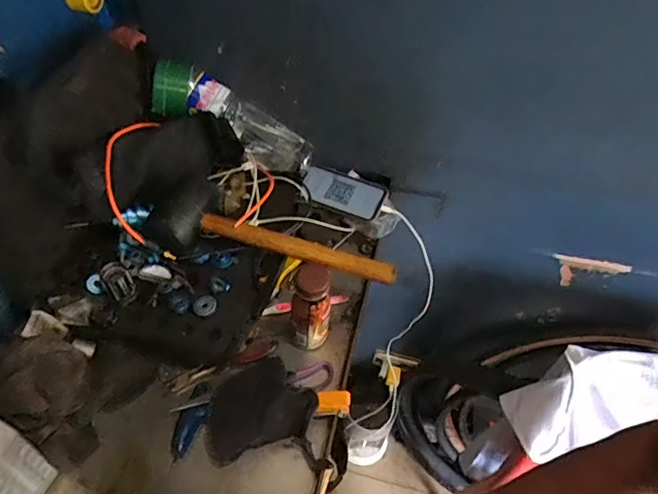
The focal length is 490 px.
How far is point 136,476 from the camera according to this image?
54.7cm

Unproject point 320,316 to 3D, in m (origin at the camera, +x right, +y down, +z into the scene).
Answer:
(-0.010, 0.086, 0.600)

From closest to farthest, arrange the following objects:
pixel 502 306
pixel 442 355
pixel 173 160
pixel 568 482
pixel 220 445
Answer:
pixel 568 482, pixel 220 445, pixel 173 160, pixel 502 306, pixel 442 355

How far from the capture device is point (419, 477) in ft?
4.464

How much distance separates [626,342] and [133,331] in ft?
3.077

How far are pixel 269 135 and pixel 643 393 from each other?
0.709 metres

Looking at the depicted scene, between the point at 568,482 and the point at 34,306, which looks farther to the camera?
the point at 34,306

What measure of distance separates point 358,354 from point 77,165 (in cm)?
85.7

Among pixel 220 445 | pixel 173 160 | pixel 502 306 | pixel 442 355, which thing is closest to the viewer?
pixel 220 445

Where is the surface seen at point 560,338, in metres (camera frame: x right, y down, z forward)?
(0.483, 0.190, 1.013)

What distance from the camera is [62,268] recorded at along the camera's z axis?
2.055 ft

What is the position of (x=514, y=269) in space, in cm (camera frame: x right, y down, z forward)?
(36.6, 4.5, 95.7)

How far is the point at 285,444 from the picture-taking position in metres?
0.569

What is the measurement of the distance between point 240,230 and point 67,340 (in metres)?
0.253

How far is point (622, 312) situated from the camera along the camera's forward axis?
95.2 cm

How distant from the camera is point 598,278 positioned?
909 millimetres

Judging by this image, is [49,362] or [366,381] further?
[366,381]

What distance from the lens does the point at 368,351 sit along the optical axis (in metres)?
1.237

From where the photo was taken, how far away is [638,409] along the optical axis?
0.744 m

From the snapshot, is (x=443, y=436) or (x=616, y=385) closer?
(x=616, y=385)

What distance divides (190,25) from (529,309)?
83.5cm

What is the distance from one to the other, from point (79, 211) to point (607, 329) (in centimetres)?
98.2

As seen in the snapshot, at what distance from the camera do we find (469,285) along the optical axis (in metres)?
1.033
